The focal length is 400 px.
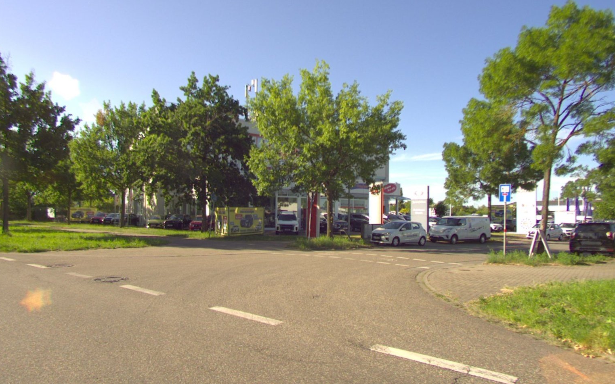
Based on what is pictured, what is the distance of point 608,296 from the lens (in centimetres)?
773

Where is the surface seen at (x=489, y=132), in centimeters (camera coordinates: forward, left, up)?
(1482, -628, 201)

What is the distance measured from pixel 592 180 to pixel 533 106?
1379 inches

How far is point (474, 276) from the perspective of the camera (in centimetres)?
1207

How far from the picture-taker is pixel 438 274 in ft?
40.8

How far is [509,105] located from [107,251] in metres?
16.9

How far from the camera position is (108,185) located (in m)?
35.1

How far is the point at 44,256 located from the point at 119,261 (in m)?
4.06

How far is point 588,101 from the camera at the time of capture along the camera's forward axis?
45.7 ft

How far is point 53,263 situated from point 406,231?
18553 mm

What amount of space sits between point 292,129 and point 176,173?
36.9 ft

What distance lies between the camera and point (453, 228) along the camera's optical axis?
28.2 m

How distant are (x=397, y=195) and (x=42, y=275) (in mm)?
43602

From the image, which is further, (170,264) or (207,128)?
(207,128)

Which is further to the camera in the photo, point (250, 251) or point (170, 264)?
point (250, 251)

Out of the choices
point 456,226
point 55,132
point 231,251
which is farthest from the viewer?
point 456,226

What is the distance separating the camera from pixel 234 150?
2536 centimetres

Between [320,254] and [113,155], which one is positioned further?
[113,155]

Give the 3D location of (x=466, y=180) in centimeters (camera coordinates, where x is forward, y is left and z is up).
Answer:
(2988, -1121, 74)

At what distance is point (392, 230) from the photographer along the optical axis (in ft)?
80.1

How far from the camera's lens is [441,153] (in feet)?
109

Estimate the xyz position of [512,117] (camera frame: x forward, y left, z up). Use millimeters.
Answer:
(14762, -7035, 2501)

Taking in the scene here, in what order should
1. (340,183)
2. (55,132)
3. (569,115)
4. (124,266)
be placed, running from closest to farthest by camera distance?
(124,266) → (569,115) → (340,183) → (55,132)
